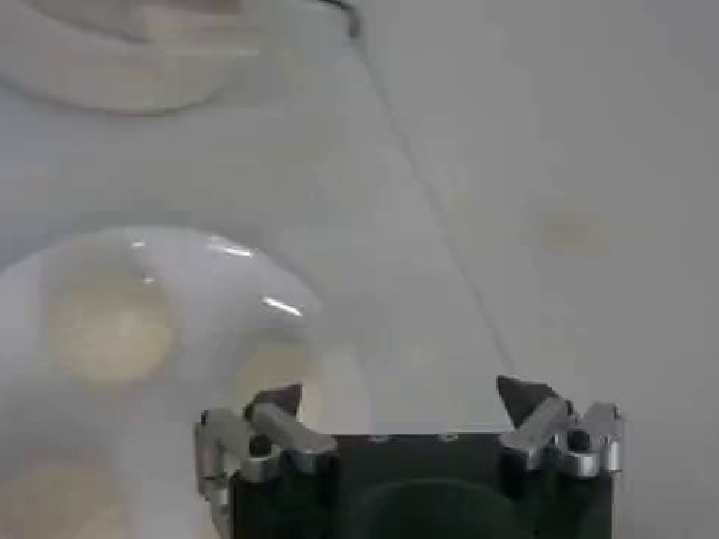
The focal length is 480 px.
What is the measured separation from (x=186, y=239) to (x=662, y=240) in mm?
411

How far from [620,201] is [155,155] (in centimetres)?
42.2

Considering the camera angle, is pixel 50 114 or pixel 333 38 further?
pixel 333 38

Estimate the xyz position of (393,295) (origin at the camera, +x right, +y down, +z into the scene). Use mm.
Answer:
(37, 28, 515)

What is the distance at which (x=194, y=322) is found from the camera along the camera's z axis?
38.3cm

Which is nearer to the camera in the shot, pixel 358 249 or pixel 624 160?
pixel 624 160

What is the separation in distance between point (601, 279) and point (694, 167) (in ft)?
0.424

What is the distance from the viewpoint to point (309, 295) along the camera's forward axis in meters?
0.449

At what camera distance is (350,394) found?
43.6 cm

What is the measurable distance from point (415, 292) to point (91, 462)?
33.8cm

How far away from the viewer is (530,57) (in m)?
0.471

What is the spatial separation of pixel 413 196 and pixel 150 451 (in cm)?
39.7

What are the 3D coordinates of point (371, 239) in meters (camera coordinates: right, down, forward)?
(0.014, -0.033, 0.526)

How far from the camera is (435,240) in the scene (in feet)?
1.914

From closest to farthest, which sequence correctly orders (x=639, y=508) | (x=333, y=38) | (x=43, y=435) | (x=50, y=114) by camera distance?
(x=43, y=435) < (x=50, y=114) < (x=639, y=508) < (x=333, y=38)

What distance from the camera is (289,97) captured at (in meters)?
0.538

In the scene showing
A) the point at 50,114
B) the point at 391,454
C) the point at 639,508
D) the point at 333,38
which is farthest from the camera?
the point at 333,38

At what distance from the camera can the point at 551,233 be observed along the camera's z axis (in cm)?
49.3

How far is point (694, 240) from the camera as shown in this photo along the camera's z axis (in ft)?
1.300

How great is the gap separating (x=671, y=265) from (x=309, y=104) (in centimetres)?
40.8

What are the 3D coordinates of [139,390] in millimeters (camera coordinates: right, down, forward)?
(-157, 86, 346)

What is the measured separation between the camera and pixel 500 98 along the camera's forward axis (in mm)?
505

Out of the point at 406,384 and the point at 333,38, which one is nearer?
the point at 406,384
